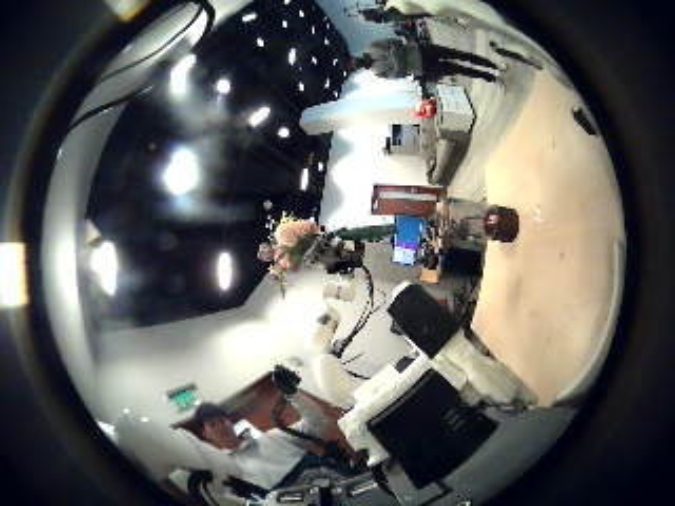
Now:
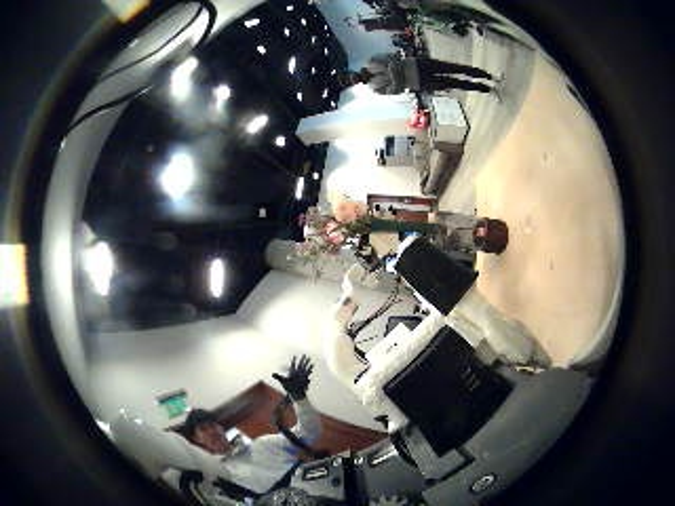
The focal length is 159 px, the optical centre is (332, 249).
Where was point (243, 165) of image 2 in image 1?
[245, 160]
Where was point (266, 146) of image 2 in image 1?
[269, 139]
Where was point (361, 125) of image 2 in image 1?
[365, 114]
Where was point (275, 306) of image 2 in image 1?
[282, 298]
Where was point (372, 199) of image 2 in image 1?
[378, 189]
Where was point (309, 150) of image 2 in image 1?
[313, 141]
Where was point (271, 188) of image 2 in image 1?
[274, 181]
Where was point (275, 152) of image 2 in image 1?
[278, 145]
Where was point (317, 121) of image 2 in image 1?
[320, 111]
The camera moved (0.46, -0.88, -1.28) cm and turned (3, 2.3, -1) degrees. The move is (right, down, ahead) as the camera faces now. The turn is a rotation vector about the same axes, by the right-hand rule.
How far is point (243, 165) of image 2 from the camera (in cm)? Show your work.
In image 1: (245, 160)
Lens distortion: too large to triangulate
Depth ~ 288.0 cm
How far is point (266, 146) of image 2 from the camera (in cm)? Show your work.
In image 1: (269, 139)
Lens distortion: too large to triangulate
Depth ~ 342.8 cm
